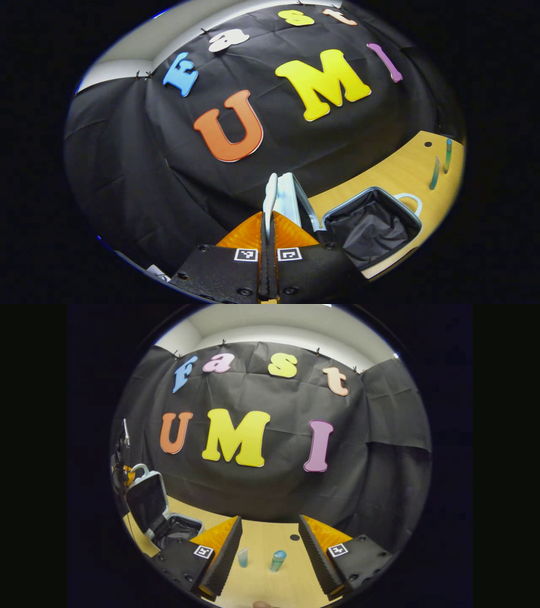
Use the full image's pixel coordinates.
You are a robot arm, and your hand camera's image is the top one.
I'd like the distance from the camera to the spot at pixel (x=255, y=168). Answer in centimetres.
58.4 cm.
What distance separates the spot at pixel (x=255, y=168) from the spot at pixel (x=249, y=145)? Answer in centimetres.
11.8 cm.
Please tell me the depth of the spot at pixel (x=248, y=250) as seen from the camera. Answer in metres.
0.062 m.
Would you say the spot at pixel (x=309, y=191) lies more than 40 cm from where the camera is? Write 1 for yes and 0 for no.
1
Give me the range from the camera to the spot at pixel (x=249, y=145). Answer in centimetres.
56.4 cm.
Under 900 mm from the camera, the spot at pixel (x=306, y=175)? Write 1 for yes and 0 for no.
1
